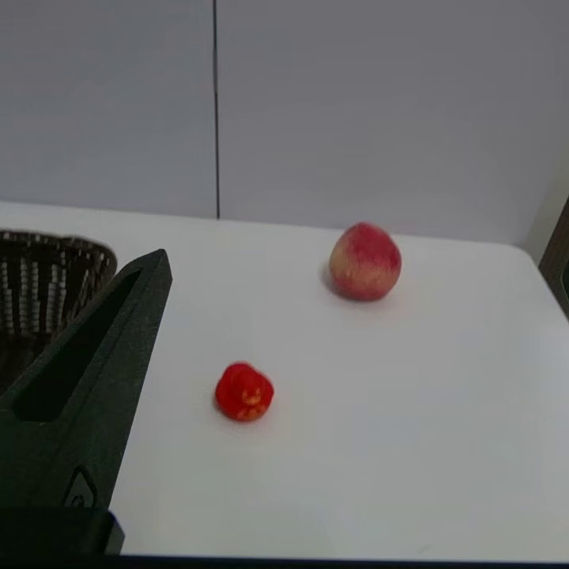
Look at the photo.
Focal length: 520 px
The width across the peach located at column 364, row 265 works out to 72 mm.
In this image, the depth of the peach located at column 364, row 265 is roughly 504 mm.
